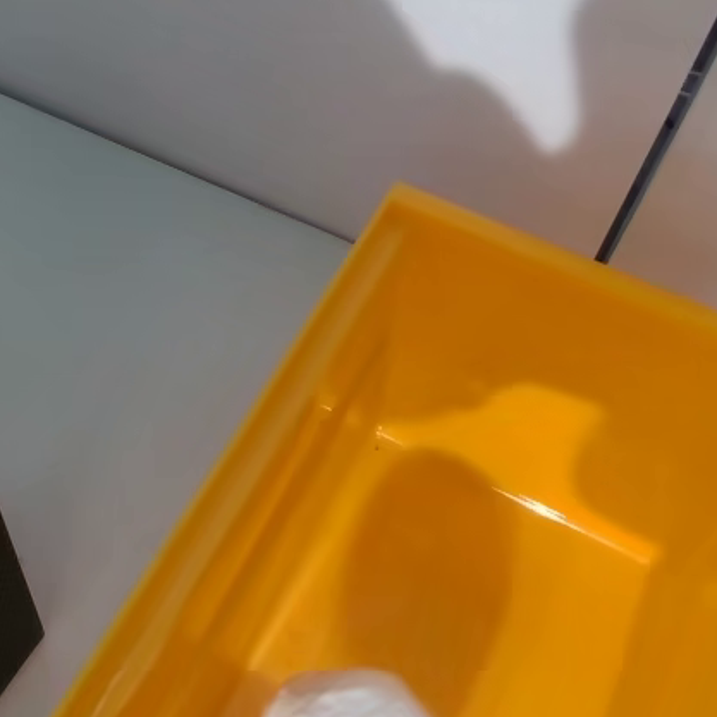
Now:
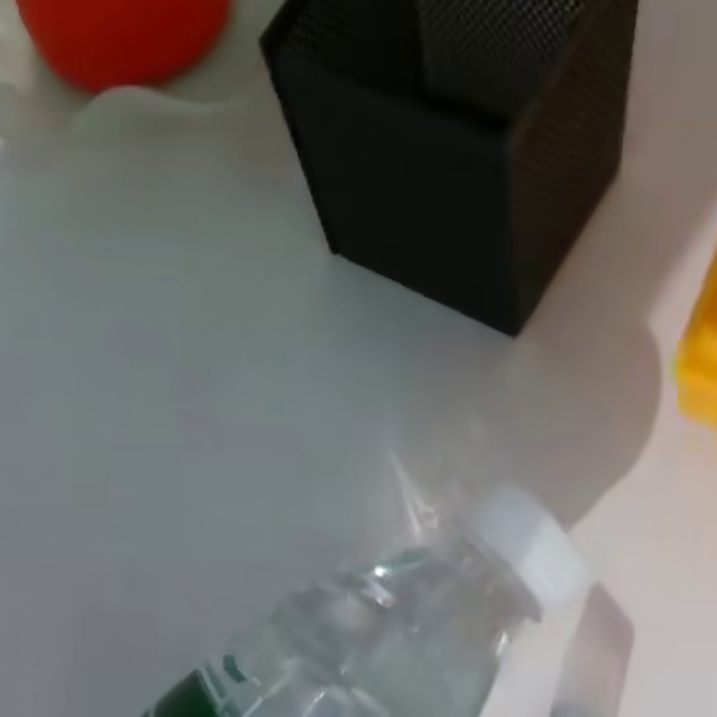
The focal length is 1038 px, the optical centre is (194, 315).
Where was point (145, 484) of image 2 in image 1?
out of view
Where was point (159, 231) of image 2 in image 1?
out of view
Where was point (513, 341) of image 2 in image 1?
out of view
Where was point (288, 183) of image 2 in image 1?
out of view
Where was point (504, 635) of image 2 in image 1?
out of view
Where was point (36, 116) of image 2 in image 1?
out of view
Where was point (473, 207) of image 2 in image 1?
out of view
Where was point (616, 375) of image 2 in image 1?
out of view
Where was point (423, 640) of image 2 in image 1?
out of view
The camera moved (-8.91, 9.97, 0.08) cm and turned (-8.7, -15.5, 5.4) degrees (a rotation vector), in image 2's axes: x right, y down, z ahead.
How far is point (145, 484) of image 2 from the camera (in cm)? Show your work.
In image 1: out of view, so can't triangulate
Depth by eye ~ 34.8 cm
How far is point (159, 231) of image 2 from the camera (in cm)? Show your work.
In image 1: out of view, so can't triangulate
Depth by eye ~ 39.1 cm
